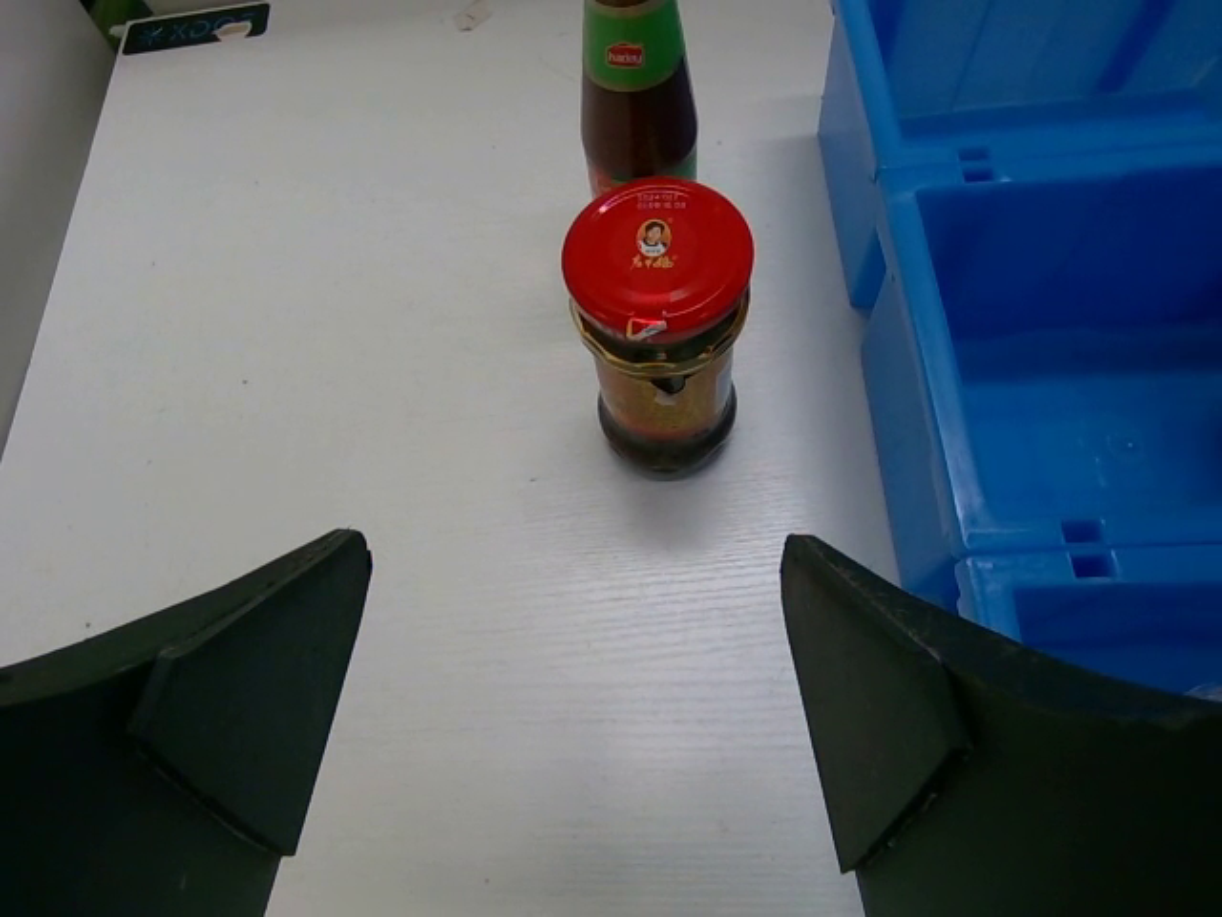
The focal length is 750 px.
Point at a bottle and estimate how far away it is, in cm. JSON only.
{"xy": [638, 106], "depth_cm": 30.2}
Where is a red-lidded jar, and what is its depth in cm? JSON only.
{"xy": [659, 256], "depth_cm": 25.3}
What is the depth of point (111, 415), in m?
0.421
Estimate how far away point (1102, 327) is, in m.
0.366
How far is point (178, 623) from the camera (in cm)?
9.6
